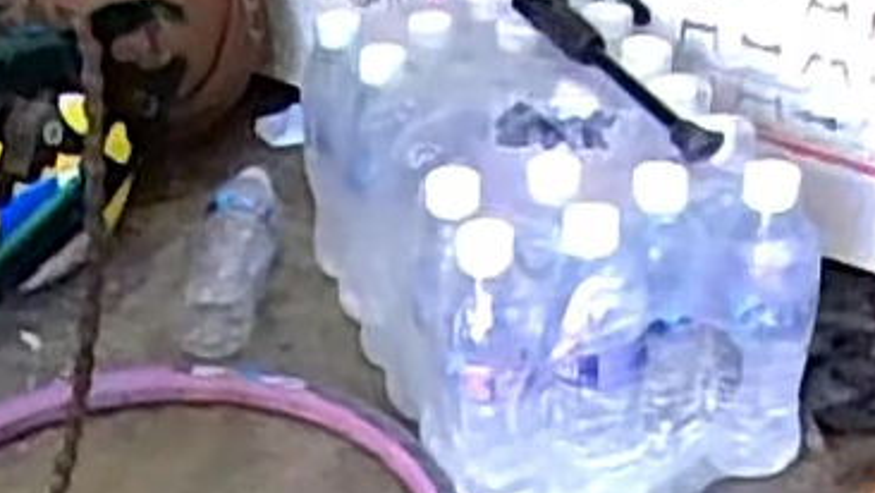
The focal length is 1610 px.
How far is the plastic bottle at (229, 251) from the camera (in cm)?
126.4
